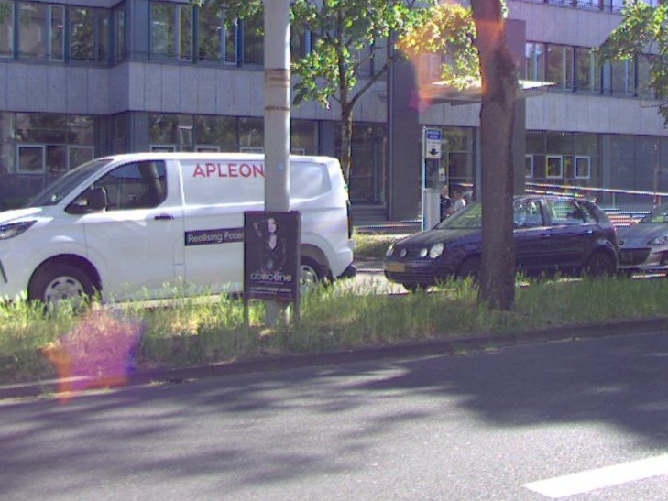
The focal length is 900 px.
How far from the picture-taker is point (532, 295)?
11.5 metres

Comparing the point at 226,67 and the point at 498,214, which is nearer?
the point at 498,214

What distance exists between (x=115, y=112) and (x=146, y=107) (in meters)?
2.31

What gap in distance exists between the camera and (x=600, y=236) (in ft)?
47.0

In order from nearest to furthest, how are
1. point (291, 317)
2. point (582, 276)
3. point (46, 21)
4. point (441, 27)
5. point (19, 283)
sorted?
point (291, 317) < point (19, 283) < point (582, 276) < point (441, 27) < point (46, 21)

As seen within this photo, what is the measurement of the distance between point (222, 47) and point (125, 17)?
12.0 ft

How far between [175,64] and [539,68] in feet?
56.9

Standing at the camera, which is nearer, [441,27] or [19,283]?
[19,283]

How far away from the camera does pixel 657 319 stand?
11.2 meters

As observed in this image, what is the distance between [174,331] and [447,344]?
9.03ft

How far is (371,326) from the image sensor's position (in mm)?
9390

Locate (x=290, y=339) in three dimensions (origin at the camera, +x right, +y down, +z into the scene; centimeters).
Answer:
(-42, 81, 876)

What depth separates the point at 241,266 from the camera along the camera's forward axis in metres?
9.50

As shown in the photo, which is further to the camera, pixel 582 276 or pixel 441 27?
pixel 441 27

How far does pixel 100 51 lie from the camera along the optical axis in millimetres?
32125

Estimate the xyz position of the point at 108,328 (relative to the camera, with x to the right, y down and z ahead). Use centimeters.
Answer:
(-216, 71, 865)

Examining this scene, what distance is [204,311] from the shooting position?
29.0ft

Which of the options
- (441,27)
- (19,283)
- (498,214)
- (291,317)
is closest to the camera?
(291,317)

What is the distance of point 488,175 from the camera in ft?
35.1

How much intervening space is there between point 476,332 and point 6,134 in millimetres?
25445

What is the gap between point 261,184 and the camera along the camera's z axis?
30.8ft

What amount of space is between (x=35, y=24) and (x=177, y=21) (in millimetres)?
8478

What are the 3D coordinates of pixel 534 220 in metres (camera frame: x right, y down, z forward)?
(3.02, -0.45, 13.70)
